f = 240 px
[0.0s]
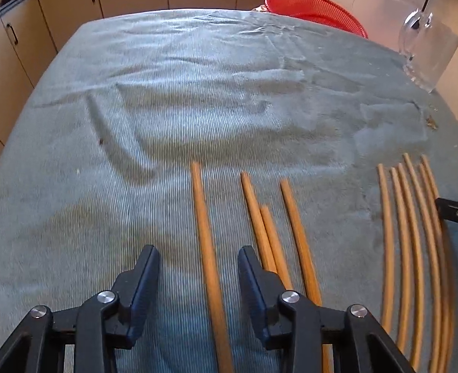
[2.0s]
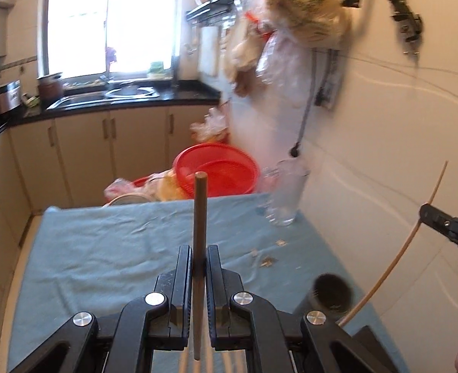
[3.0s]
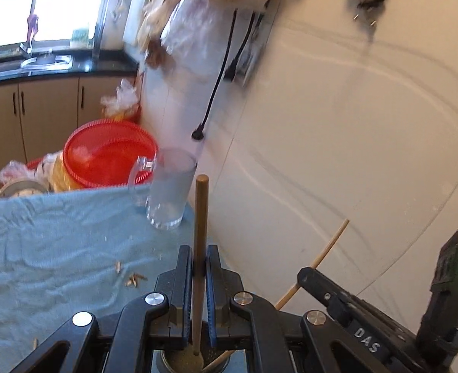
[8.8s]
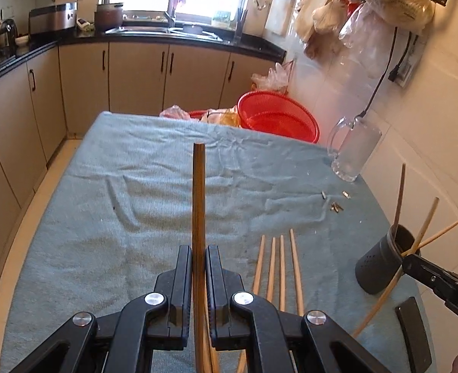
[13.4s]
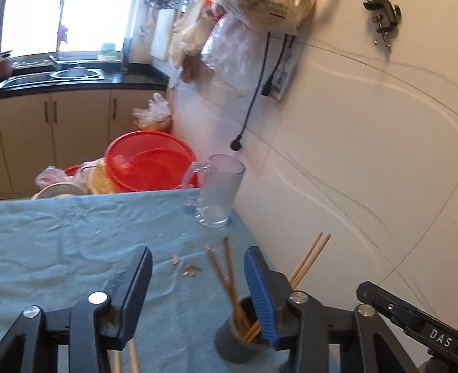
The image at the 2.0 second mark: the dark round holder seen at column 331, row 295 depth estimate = 0.36 meters
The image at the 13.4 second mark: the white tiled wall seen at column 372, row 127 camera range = 0.39 meters
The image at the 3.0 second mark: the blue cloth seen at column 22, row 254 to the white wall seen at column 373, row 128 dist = 0.63 meters
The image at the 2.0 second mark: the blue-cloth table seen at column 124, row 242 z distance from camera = 0.46 meters
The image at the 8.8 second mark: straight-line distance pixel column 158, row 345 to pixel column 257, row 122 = 0.99 meters
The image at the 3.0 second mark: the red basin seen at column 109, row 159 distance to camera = 0.82 meters
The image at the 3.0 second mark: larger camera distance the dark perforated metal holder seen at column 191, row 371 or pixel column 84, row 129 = Pixel column 84, row 129
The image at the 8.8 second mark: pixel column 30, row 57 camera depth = 0.72 meters
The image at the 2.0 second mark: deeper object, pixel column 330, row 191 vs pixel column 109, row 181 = Pixel column 109, row 181
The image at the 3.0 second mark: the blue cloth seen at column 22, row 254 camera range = 0.28 meters
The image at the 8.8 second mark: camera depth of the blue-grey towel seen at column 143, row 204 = 0.34 meters
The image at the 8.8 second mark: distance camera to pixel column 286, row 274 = 0.31 meters
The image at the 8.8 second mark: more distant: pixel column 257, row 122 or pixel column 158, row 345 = Pixel column 257, row 122
